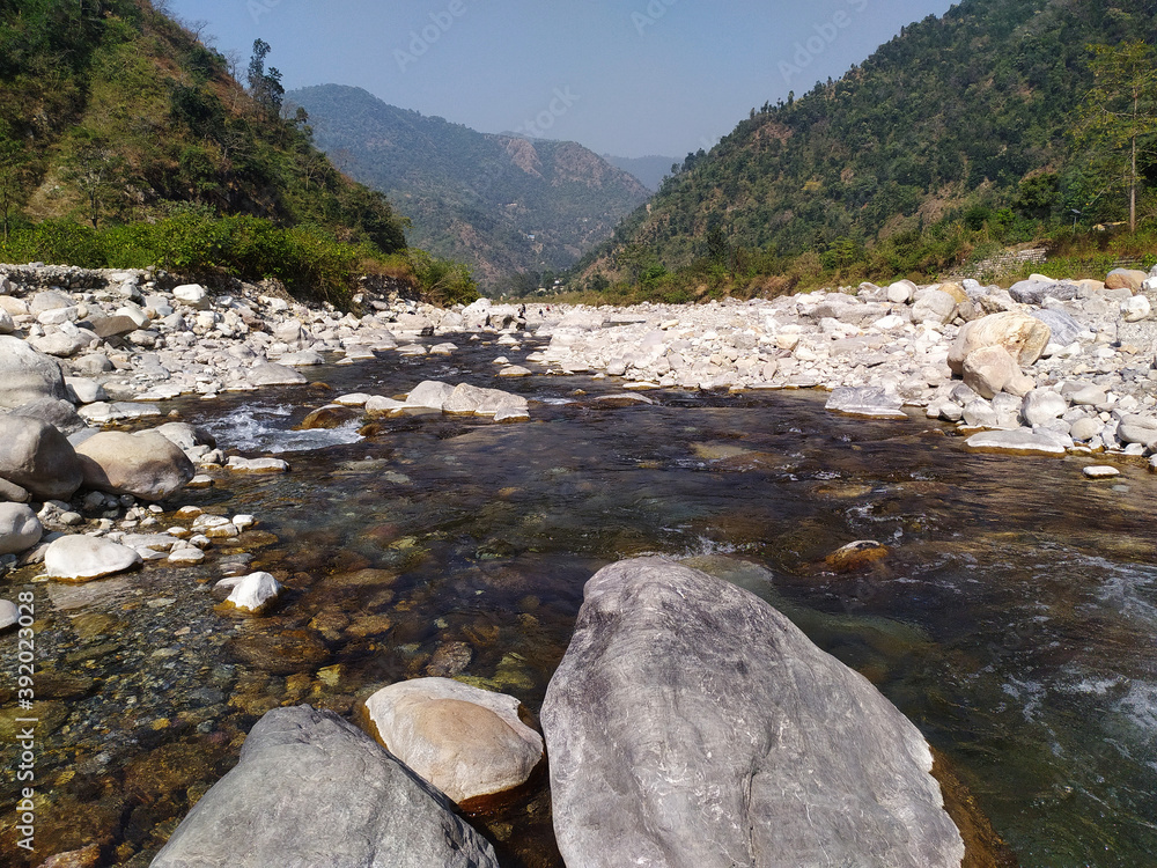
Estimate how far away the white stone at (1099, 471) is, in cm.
636.3
